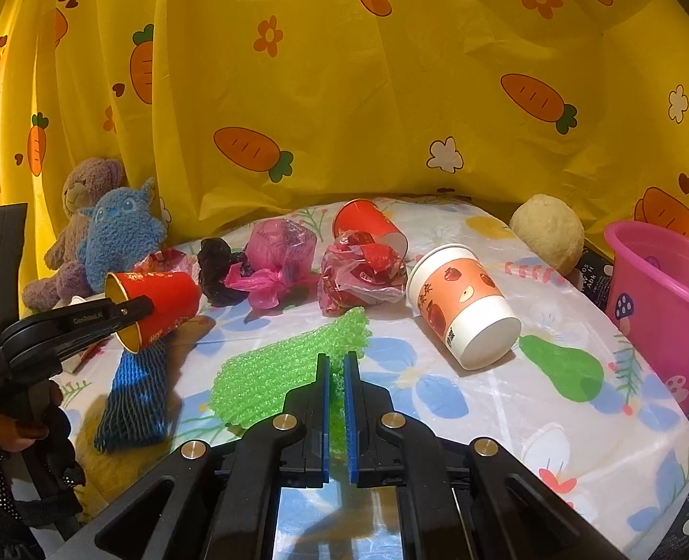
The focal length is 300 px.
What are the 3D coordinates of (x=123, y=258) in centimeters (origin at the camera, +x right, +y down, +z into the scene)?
(-40.6, -4.5, 43.8)

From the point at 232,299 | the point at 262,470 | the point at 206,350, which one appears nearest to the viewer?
the point at 262,470

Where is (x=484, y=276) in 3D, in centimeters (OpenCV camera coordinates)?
(10.5, -0.3, 20.6)

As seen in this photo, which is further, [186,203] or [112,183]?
[112,183]

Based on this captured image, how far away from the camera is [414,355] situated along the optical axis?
0.23m

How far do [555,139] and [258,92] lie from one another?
22.76 inches

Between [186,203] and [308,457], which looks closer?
[308,457]

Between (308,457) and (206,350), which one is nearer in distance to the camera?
(308,457)

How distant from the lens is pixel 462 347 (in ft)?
0.60

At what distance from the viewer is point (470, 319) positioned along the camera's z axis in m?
0.18

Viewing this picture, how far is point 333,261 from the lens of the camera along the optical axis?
27.8 cm

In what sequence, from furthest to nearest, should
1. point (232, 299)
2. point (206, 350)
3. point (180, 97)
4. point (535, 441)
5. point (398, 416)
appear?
point (180, 97)
point (232, 299)
point (206, 350)
point (535, 441)
point (398, 416)

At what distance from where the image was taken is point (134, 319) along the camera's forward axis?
0.19 metres

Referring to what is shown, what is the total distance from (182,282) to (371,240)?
19.4cm

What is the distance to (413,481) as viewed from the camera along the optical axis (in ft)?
0.18

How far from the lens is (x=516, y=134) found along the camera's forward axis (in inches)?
17.72

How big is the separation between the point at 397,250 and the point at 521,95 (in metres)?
0.42

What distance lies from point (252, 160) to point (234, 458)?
1.855ft

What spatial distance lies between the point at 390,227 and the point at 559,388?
24.4cm

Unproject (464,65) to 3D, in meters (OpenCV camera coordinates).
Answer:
(0.218, -0.387, 0.401)

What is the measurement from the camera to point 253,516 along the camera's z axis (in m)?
0.04

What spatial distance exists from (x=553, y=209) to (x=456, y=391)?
0.38 m

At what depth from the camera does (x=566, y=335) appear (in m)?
0.21
